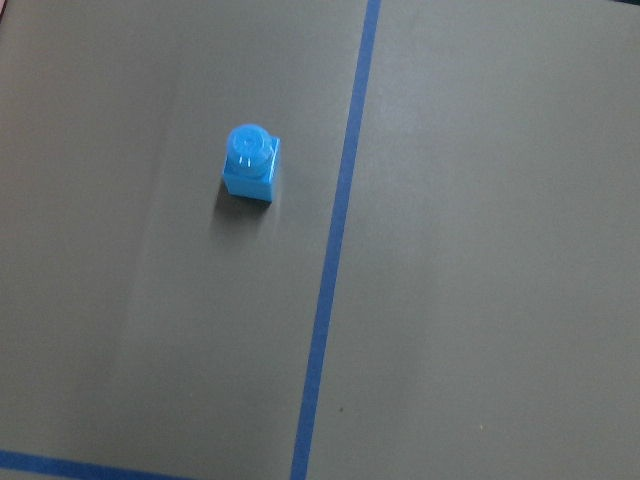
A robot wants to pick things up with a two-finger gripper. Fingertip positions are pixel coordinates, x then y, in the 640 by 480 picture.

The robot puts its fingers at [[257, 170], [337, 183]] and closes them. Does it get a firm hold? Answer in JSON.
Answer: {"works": false, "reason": "finger_hits_object"}

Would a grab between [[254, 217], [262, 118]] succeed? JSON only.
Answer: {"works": true}

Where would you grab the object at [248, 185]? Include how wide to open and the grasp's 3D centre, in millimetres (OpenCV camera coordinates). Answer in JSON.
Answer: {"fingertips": [[211, 159], [292, 172]], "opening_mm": 53, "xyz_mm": [-45, -48, 303]}

